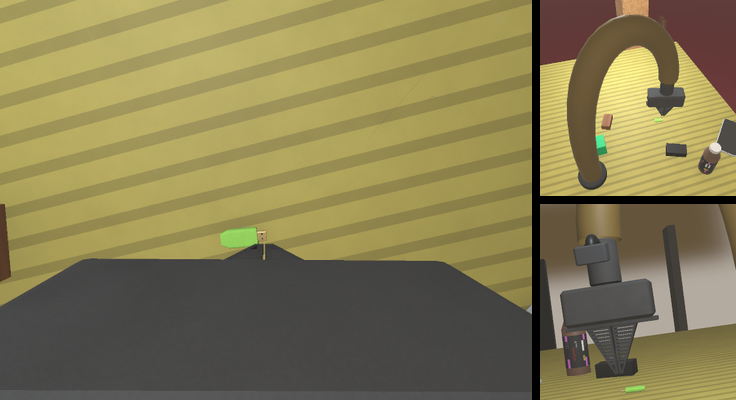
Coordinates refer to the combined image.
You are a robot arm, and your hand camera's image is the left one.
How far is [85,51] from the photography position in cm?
16.6

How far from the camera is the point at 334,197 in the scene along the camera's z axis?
7.16 inches

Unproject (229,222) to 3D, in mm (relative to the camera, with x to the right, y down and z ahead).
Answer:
(-29, 17, 187)

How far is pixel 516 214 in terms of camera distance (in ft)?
0.597

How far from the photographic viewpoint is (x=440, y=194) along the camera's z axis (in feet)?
0.591

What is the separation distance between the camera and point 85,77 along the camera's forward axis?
6.65 inches

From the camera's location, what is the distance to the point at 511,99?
0.549 feet

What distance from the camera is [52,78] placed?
169mm

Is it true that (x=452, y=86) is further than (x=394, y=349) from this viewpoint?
Yes

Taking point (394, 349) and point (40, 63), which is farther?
point (40, 63)

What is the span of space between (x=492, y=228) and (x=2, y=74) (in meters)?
0.373

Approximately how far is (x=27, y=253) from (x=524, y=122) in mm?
385

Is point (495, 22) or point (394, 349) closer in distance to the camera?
point (394, 349)

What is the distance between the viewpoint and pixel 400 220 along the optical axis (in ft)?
0.605

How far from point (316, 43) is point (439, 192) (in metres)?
0.139

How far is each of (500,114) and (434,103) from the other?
4.7 cm

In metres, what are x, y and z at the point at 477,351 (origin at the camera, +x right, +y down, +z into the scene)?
(0.036, 0.026, 0.042)

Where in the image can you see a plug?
(242, 237)
